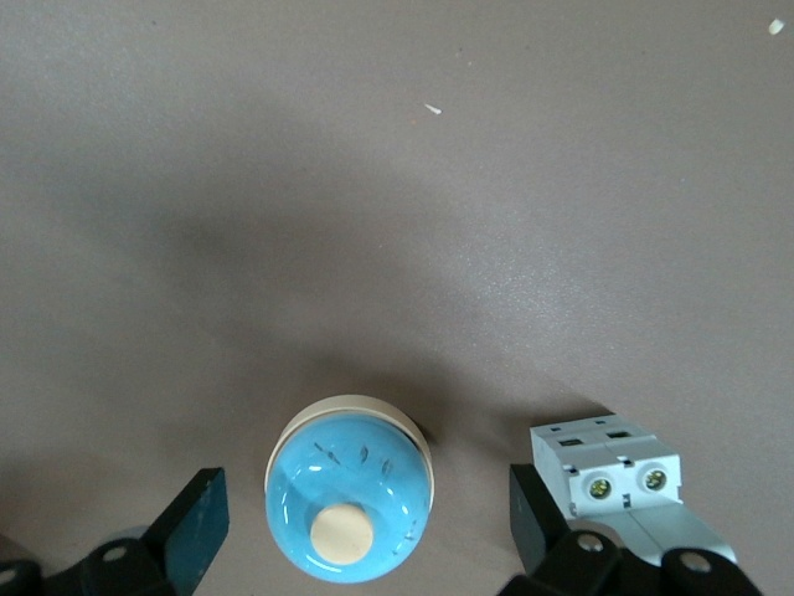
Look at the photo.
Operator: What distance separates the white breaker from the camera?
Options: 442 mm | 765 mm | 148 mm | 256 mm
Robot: 148 mm
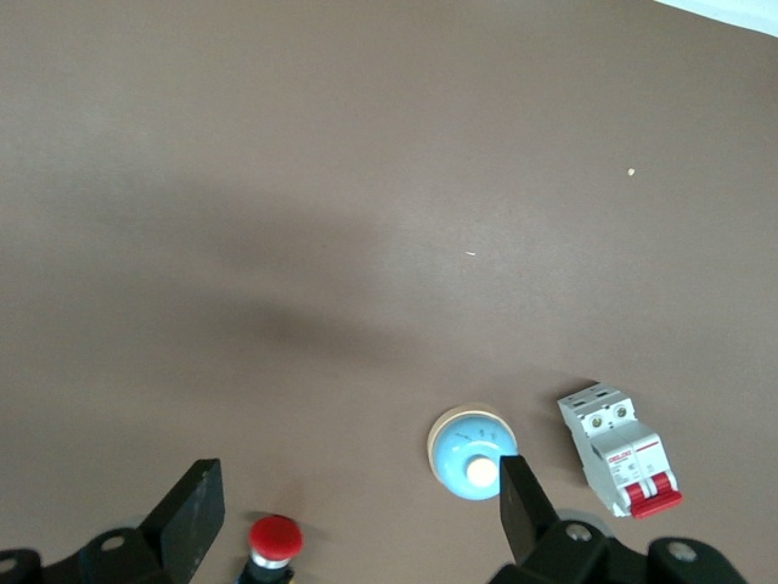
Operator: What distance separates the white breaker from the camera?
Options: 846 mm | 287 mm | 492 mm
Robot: 287 mm
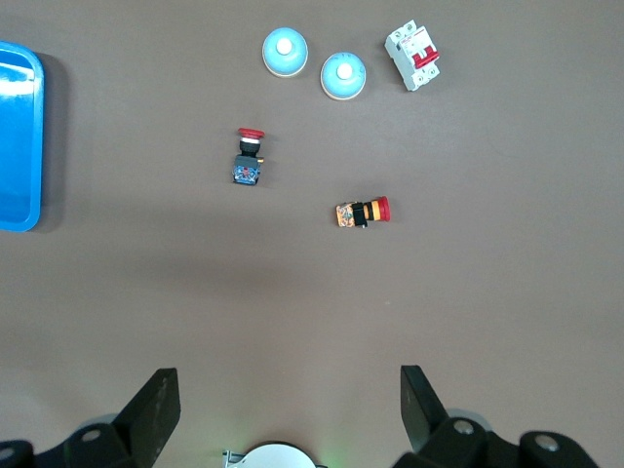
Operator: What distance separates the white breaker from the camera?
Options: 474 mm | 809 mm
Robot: 474 mm
